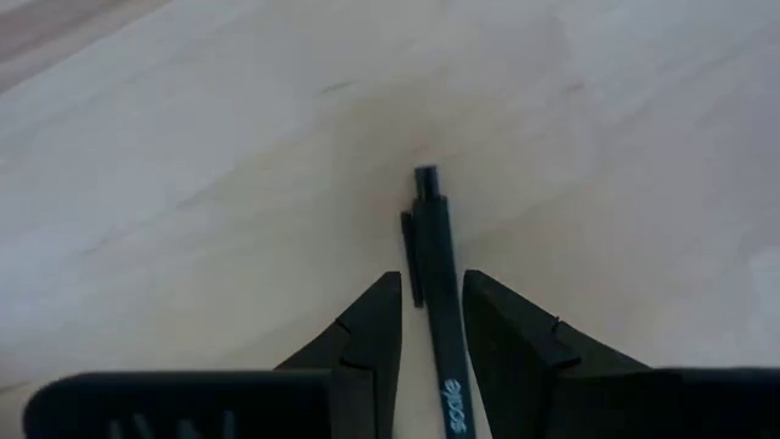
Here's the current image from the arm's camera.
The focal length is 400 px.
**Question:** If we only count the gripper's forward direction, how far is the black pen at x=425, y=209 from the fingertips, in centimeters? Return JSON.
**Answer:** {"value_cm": 1.1}

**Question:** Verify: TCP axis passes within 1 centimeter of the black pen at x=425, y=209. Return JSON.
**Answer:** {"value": false}

